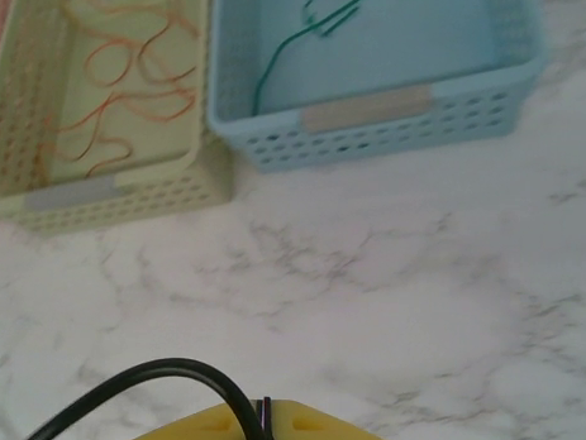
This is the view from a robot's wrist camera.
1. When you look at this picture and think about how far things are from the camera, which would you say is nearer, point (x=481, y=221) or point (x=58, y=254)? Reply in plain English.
Comparing how far point (x=481, y=221) and point (x=58, y=254) are from the camera, the nearer is point (x=481, y=221).
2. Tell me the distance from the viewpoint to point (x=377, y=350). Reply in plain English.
The camera depth at point (x=377, y=350) is 0.329 meters.
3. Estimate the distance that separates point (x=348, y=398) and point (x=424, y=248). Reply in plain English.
Point (x=348, y=398) and point (x=424, y=248) are 0.113 meters apart.
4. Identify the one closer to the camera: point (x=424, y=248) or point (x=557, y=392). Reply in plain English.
From the camera's viewpoint, the closer of point (x=424, y=248) and point (x=557, y=392) is point (x=557, y=392).
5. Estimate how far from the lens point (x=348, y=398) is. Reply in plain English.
The depth of point (x=348, y=398) is 0.322 meters.
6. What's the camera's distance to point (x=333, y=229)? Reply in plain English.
Point (x=333, y=229) lies at roughly 0.373 meters from the camera.
